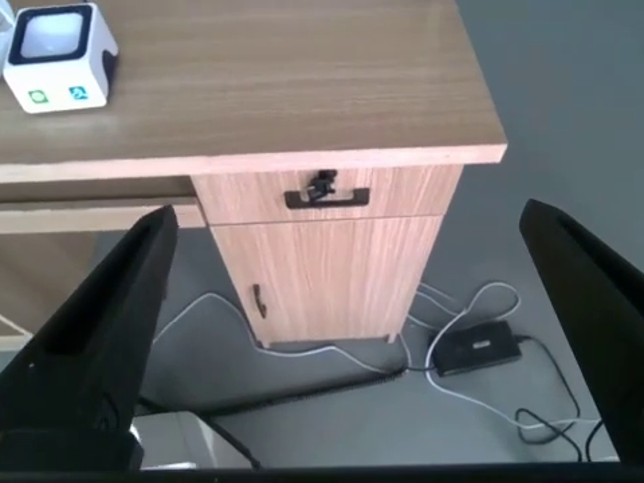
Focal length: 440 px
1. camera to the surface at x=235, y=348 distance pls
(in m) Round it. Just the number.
1.05
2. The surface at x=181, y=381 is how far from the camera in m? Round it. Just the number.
1.01
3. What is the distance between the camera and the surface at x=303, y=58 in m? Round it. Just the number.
0.55
